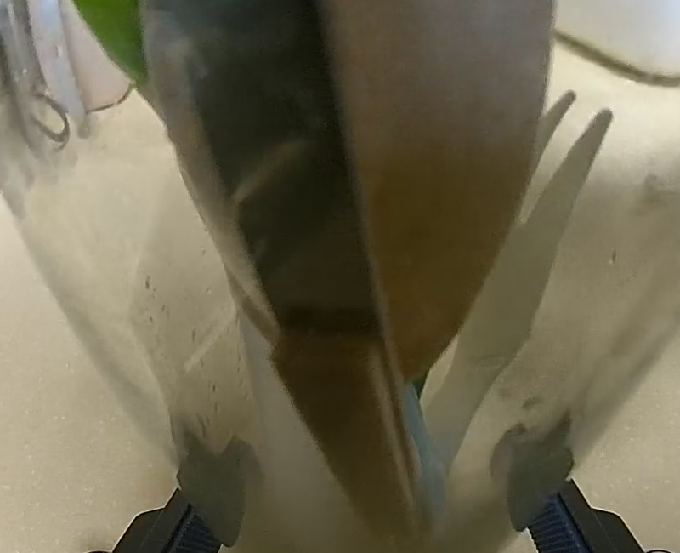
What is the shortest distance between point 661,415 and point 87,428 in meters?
0.216

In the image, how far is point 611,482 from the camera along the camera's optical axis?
148 millimetres

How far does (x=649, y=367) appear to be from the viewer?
187mm

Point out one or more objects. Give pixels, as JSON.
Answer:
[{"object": "white fork", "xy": [524, 251]}, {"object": "clear glass jar", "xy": [670, 225]}, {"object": "white board", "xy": [637, 4]}, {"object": "wooden spatula", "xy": [431, 30]}]

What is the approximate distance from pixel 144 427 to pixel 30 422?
5.0 cm

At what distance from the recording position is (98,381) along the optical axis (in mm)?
185

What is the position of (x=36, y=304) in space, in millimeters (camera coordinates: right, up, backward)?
(-144, -10, -218)

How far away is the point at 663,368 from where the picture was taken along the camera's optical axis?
184mm

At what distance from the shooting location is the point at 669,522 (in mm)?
134

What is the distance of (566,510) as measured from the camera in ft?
0.280

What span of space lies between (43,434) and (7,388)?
0.034 m

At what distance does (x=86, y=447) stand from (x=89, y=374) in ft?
0.110

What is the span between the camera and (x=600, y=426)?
17.0cm

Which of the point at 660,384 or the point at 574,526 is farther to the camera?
the point at 660,384

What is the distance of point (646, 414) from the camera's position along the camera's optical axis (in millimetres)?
168

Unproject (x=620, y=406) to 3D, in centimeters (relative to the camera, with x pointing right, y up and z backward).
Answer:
(10.7, -4.8, -17.6)
